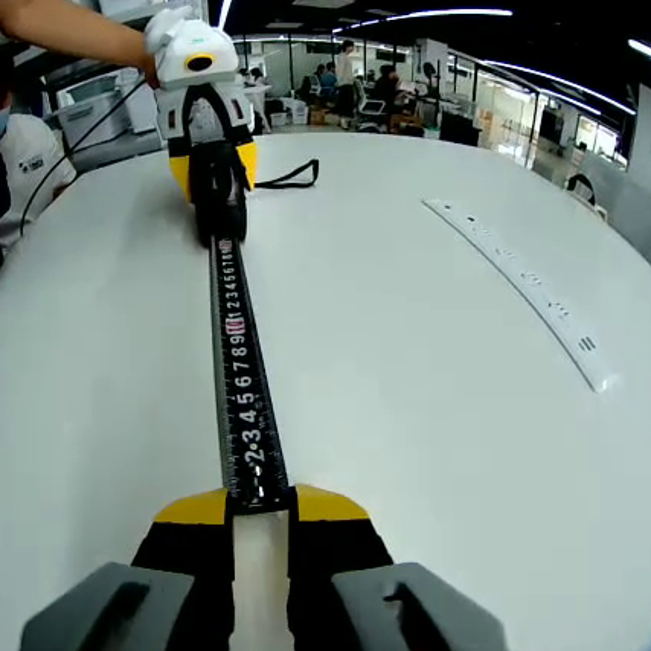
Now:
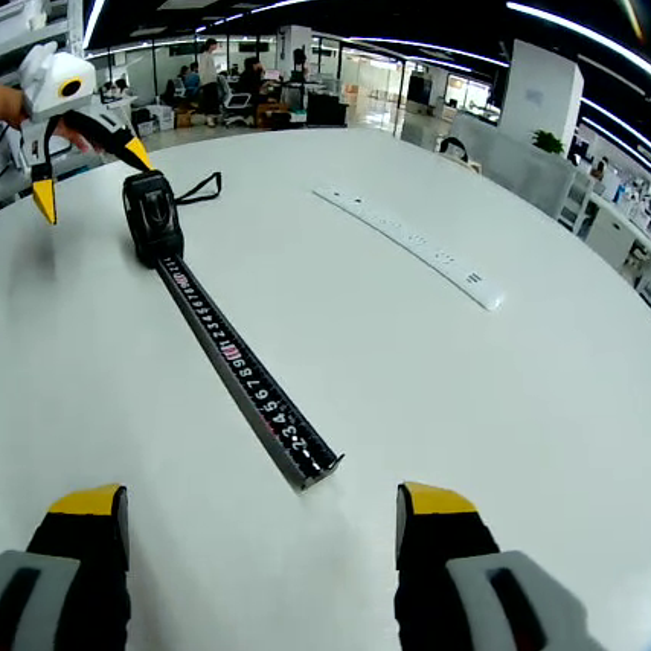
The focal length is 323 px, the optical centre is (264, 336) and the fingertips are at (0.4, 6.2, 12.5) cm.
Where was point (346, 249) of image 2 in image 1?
[444, 272]
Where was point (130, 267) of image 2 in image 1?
[188, 244]
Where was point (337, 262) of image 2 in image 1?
[427, 286]
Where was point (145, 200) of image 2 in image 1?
[206, 167]
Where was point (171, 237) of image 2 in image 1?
[231, 213]
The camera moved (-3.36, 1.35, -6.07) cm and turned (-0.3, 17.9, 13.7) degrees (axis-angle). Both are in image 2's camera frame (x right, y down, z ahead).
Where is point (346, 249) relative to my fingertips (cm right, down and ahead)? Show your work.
Match in image 1: (444, 272)
Lens distortion: too large to triangulate
Depth ≈ 32.7 cm
Right of the camera ≈ 8.7 cm
Down from the camera ≈ -9.3 cm
Offset = (right, down, depth) - fingertips = (8.7, -9.3, 32.7) - (0.4, 6.2, 12.5) = (8.3, -15.5, 20.2) cm
Would the fingertips close on that exact spot? no
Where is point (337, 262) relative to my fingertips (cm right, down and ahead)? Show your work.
Match in image 1: (427, 286)
Lens distortion: too large to triangulate
Depth ≈ 30.9 cm
Right of the camera ≈ 7.3 cm
Down from the camera ≈ -7.3 cm
Offset = (right, down, depth) - fingertips = (7.3, -7.3, 30.9) - (0.4, 6.2, 12.5) = (6.9, -13.5, 18.4) cm
Would the fingertips close on that exact spot? no
